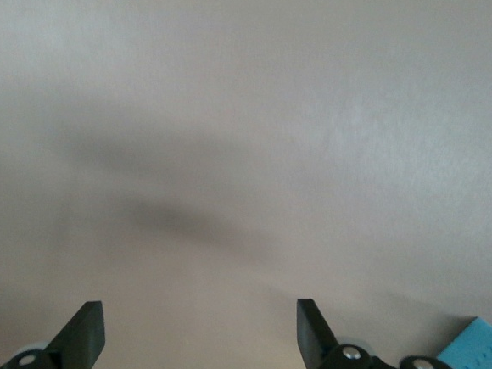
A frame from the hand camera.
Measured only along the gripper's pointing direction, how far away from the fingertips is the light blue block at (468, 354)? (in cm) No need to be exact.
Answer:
8
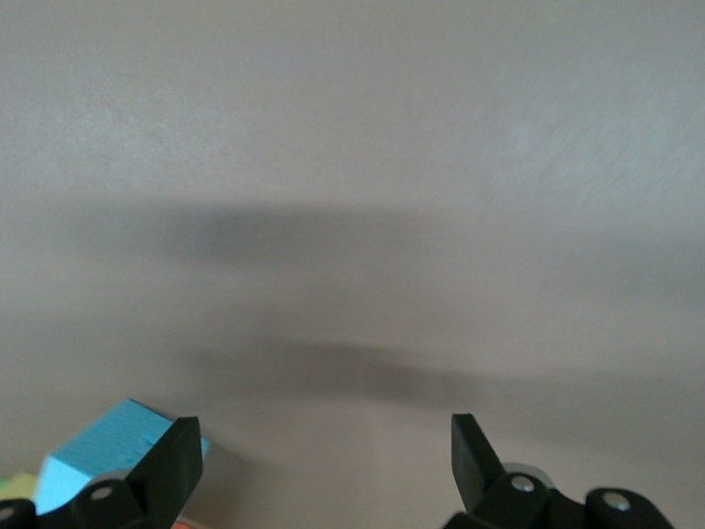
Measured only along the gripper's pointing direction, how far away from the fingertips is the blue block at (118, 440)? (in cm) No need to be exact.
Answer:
6
